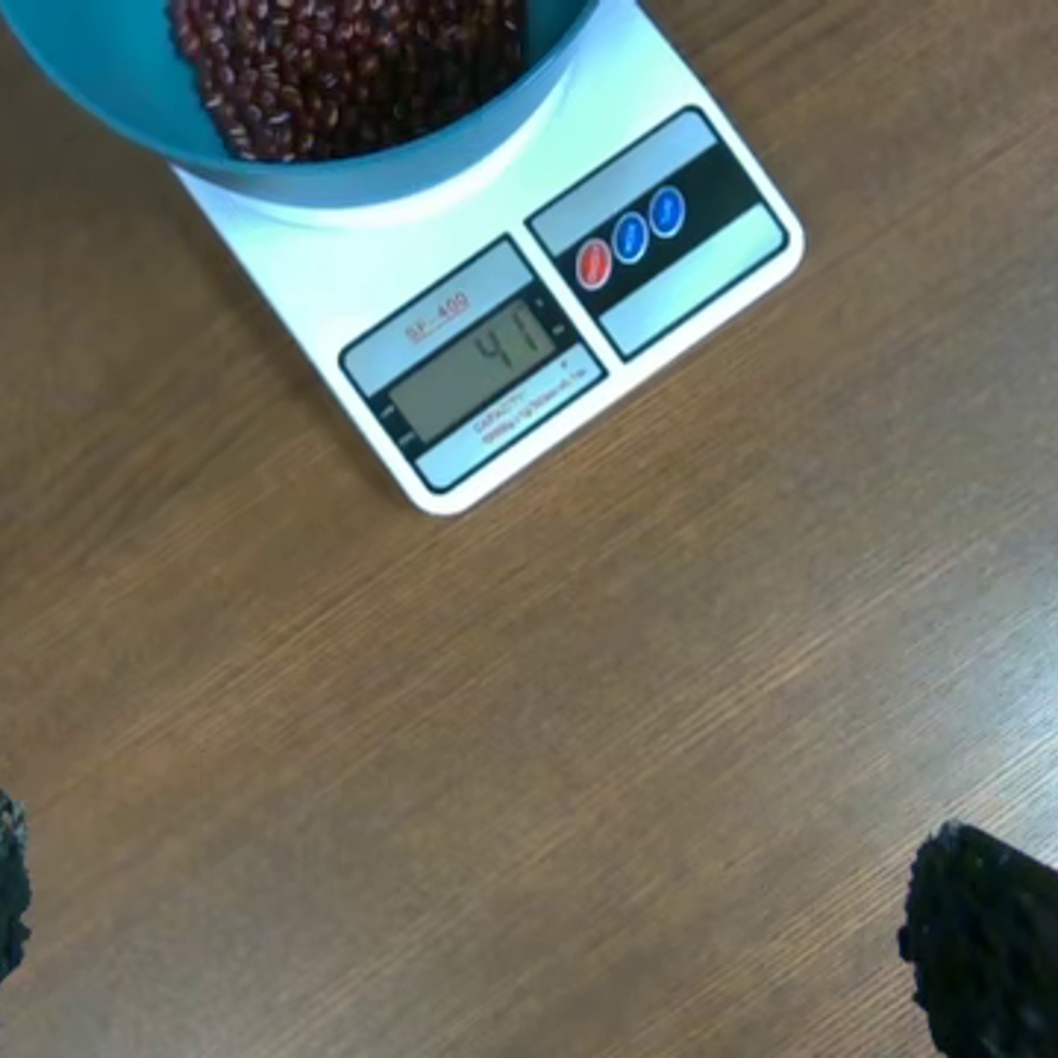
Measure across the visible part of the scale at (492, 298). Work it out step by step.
Actual size ≈ 15.3 cm
Opposite edges: (306, 352), (694, 76)
Apparent size = sqrt((694 - 306)^2 + (352 - 76)^2) = 476 px
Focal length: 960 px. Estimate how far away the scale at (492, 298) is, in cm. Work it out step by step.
Distance = focal length * actual size / apparent size = 960 * 15.3 / 476 = 30.9 cm
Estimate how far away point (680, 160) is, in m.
0.304
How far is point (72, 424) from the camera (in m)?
0.325
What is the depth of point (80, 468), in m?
0.323
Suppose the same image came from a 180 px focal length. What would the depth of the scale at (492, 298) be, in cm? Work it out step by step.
Distance = focal length * actual size / apparent size = 180 * 15.3 / 476 = 5.8 cm
